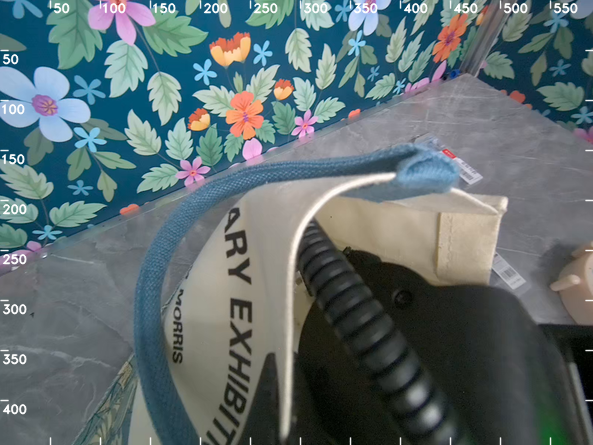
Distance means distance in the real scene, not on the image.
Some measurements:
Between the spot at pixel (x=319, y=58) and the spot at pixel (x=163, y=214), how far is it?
377 millimetres
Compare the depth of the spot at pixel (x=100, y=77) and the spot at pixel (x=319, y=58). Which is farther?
the spot at pixel (x=319, y=58)
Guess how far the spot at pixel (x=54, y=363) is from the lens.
306 millimetres
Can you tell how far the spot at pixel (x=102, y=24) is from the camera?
280 millimetres
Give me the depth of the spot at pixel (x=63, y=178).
360 millimetres
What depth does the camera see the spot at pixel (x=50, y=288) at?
358 millimetres
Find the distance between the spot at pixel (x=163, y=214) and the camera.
422 millimetres
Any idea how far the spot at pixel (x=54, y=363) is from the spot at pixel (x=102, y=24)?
395 millimetres
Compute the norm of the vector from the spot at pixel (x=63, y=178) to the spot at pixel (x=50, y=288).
157 millimetres
